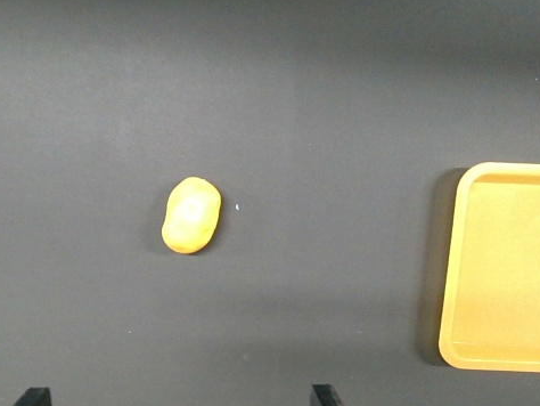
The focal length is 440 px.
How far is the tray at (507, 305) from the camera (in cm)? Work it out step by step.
Actual size ~ 26.1 cm
Edge pixels: (504, 370), (512, 164)
Apparent size = sqrt((512 - 504)**2 + (370 - 164)**2) = 206 px
Distance from the camera = focal length * actual size / apparent size = 440 * 26.1 / 206 = 55.7 cm
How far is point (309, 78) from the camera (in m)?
0.546
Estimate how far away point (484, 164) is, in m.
0.530
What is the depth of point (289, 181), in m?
0.564
